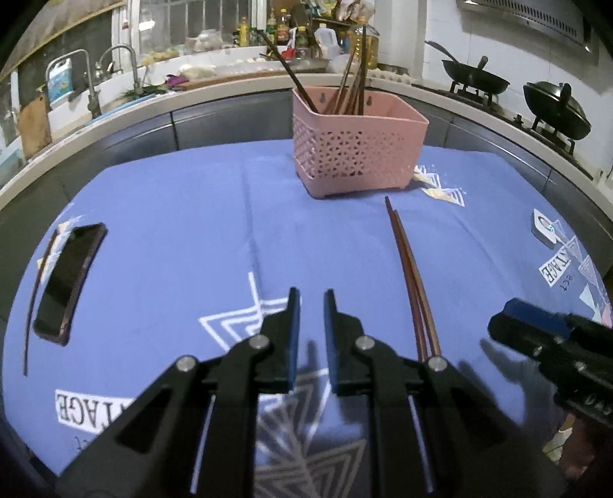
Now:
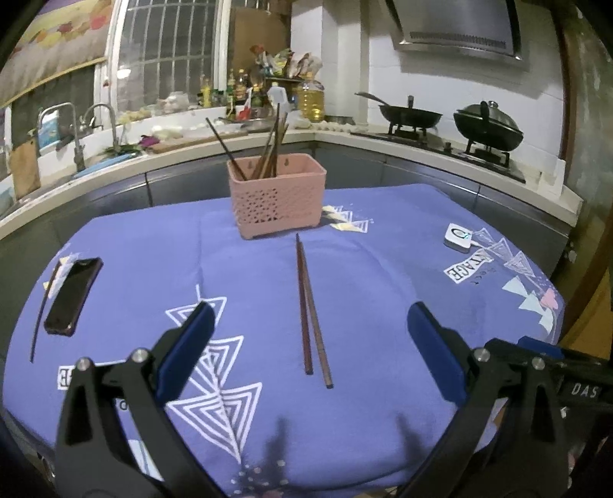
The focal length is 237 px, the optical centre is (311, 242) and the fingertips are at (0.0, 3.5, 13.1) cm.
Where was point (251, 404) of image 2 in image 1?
[349, 471]
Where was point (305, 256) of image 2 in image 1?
[404, 233]
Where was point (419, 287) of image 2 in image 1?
[526, 288]
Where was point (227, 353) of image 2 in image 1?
[311, 397]
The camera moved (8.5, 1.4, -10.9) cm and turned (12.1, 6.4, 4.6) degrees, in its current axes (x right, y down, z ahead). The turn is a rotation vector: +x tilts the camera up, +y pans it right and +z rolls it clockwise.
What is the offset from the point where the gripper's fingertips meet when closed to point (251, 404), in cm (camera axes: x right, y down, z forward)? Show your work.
Match in image 1: (349, 471)
Lens distortion: too large to triangulate
Estimated depth ~ 17.6 cm
Right of the camera ~ -5.5 cm
Down from the camera ~ 15.0 cm
From the fingertips = (right, down, depth) - fingertips = (-5.5, 15.0, 17.6) - (0.0, 3.5, 13.1) = (-5.5, 11.5, 4.5) cm
Between the fingers? no
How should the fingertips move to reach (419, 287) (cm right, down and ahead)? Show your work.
Match in image 1: (526, 288)
Lens distortion: too large to triangulate
Estimated depth ~ 31.8 cm
Right of the camera ~ 16.0 cm
Down from the camera ~ 6.6 cm
From the fingertips = (right, down, depth) - fingertips = (16.0, 6.6, 31.8) - (0.0, 3.5, 13.1) = (16.0, 3.1, 18.7) cm
Between the fingers? no
